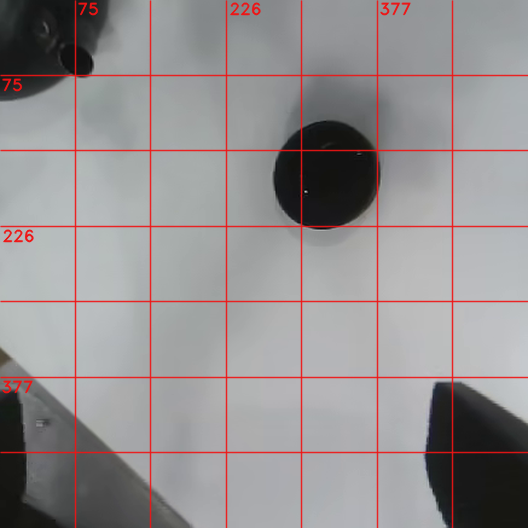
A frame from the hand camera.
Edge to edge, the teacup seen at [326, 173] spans 0.048 metres.
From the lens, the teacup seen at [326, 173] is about 0.324 metres away.
